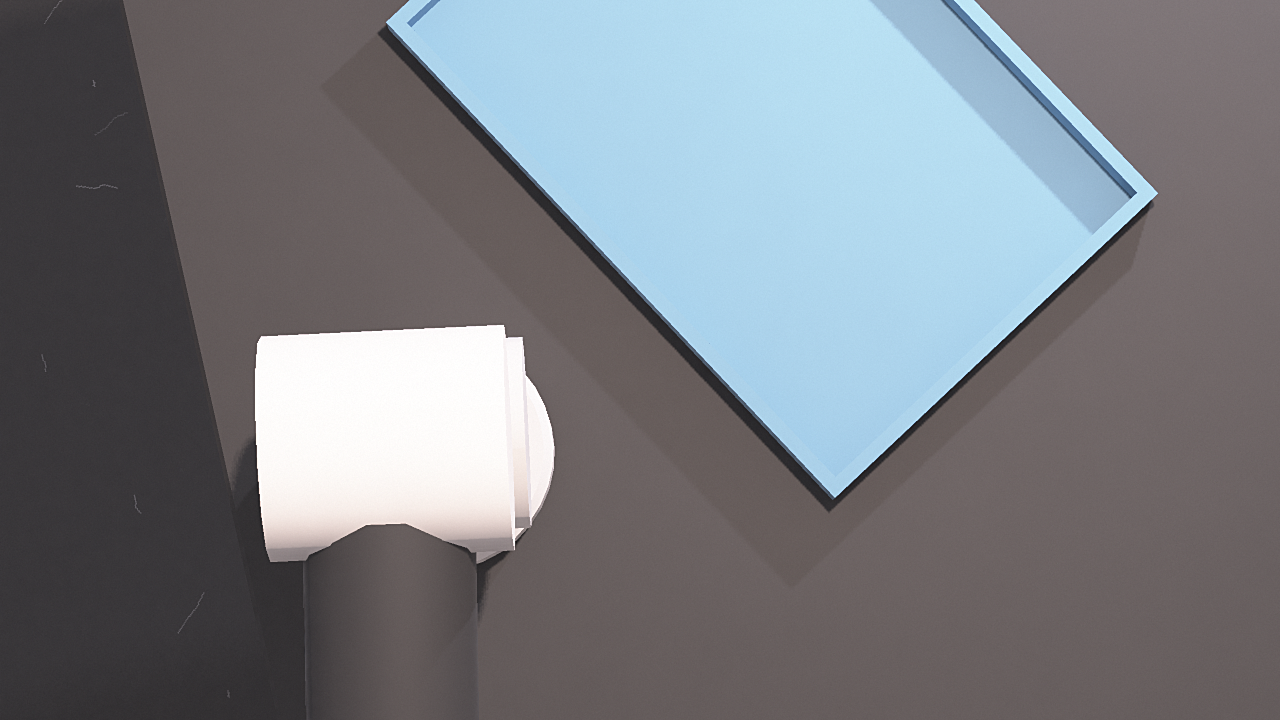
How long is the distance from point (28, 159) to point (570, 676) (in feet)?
3.347

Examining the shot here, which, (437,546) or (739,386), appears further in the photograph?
(739,386)

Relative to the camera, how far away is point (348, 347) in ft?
4.977

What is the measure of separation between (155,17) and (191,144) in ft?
0.188

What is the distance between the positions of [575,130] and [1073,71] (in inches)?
8.48

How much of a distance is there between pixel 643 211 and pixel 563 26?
0.087 meters

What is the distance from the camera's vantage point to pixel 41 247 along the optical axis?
2860mm

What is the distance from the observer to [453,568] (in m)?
1.521

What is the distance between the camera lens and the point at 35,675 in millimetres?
2840

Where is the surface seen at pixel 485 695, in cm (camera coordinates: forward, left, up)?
(194.2, 6.6, -14.3)

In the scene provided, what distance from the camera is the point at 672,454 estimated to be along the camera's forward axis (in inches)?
76.76

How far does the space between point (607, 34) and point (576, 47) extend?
0.047 ft

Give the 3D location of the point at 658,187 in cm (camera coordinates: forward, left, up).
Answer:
(195.5, -0.8, 7.4)

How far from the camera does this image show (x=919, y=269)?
6.406 ft

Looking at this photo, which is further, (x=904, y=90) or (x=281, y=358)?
(x=904, y=90)

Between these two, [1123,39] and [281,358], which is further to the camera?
[1123,39]

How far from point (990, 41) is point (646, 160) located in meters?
0.155

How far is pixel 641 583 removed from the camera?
1946 millimetres

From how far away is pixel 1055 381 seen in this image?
6.405 feet

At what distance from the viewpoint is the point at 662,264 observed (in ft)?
6.406

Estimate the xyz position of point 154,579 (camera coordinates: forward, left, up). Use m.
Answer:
(2.845, 0.302, -0.137)
